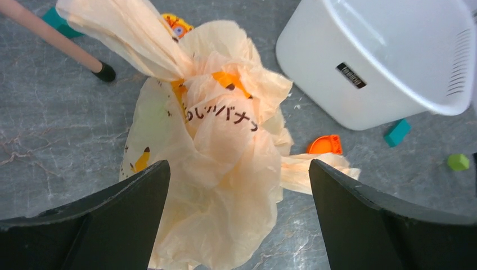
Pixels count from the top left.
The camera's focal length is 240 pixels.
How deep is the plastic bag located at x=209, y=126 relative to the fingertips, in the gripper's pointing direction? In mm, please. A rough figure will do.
About 30 millimeters.

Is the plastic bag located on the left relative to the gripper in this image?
Yes.

